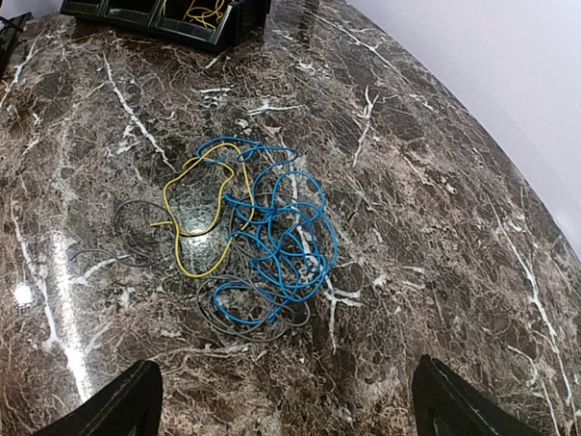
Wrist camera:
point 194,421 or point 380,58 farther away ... Point 380,58
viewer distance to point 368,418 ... 0.219 metres
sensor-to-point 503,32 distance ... 0.386 metres
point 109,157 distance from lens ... 0.303 metres
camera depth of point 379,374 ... 0.239 metres
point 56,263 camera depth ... 0.236 metres
